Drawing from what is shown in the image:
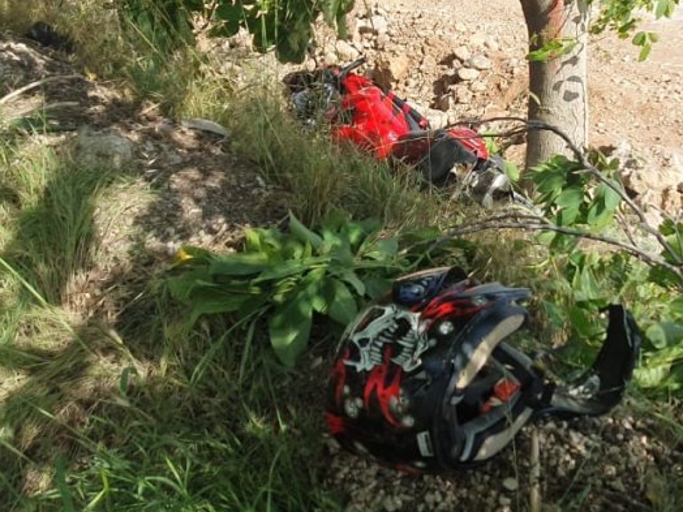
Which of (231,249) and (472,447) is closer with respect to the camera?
(472,447)

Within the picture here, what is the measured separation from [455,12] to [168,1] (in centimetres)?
635

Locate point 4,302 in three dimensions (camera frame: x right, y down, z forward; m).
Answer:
(-0.96, 0.13, 2.61)

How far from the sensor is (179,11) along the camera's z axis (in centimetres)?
363

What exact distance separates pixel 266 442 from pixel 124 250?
2.89 feet

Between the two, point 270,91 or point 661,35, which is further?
point 661,35

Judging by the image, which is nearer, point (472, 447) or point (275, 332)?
point (472, 447)

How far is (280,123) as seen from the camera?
326 cm

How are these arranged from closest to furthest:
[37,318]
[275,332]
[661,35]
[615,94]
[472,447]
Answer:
1. [472,447]
2. [275,332]
3. [37,318]
4. [615,94]
5. [661,35]

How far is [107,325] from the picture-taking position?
98.8 inches

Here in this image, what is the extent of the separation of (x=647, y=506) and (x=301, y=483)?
2.75 feet

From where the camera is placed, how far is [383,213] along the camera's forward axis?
2808 millimetres

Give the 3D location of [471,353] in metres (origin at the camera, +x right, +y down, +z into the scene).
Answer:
(0.29, 0.22, 1.81)

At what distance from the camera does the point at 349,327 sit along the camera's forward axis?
2022mm

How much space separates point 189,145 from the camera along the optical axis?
127 inches

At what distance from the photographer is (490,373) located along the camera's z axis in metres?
1.94

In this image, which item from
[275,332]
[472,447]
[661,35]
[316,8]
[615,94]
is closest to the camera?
[472,447]

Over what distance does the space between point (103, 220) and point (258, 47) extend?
3.09 feet

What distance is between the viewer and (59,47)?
3.96m

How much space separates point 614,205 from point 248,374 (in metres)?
1.10

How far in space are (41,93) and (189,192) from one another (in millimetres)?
957

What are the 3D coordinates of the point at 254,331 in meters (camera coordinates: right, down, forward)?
(-0.22, 0.20, 2.33)

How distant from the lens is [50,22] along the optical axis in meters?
4.12
